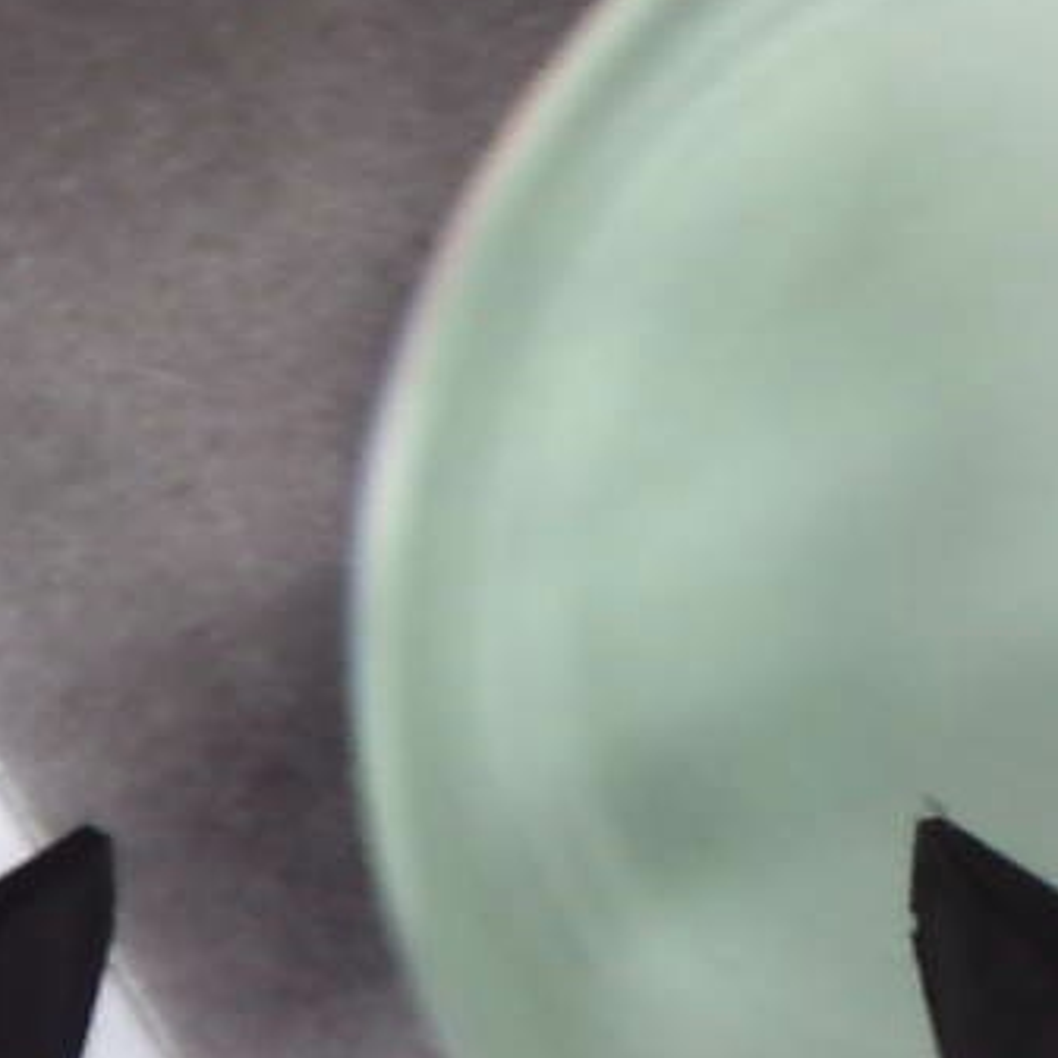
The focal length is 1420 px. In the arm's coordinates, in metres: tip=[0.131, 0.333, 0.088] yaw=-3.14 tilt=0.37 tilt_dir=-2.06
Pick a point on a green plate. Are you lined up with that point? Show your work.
Green plate: pixel (946, 379)
Where the gripper would land: (453, 766)
Gap right in the picture ≈ 0.067 m
Gap up in the picture ≈ 0.048 m
Picture right, in the arm's axes = (cos(yaw), sin(yaw)) = (cos(-3.14), sin(-3.14)) = (-1.000, -0.002)
Picture up, in the arm's axes = (-sin(yaw), cos(yaw)) = (0.002, -1.000)
Move = gap right × picture right + gap up × picture up = 0.067 × (-1.000, -0.002) + 0.048 × (0.002, -1.000) = (-0.067, -0.048) m
New position = tip + move = (0.131, 0.333) + (-0.067, -0.048) = (0.064, 0.285) m
Distance to move = √((-0.067)² + (-0.048)²) = 0.082 m
Lined up (within 0.02 m)? 0.082 ≥ 0.02, so no
